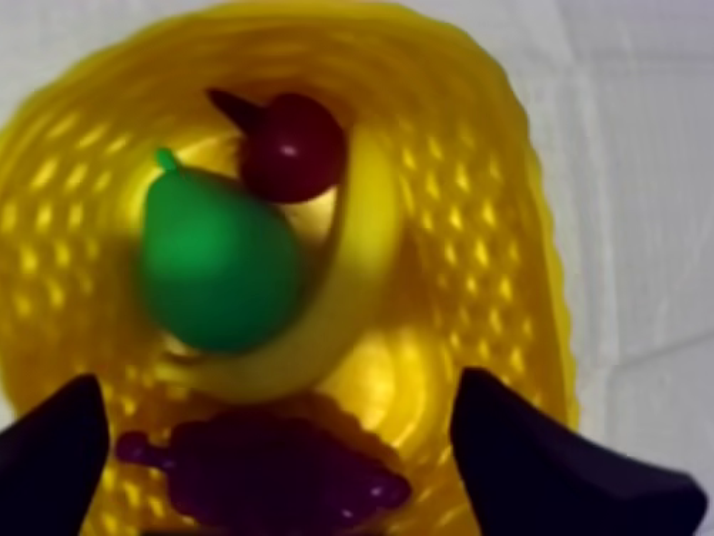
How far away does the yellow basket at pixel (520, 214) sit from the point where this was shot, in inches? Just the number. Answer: 6.9
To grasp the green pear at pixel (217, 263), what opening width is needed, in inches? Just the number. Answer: 2.6
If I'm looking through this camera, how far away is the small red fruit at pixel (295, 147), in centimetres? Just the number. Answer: 21.0
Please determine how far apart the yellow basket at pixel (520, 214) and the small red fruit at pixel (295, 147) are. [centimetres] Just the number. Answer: 8.8
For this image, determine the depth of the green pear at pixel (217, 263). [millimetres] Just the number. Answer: 201
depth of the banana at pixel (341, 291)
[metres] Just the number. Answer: 0.231
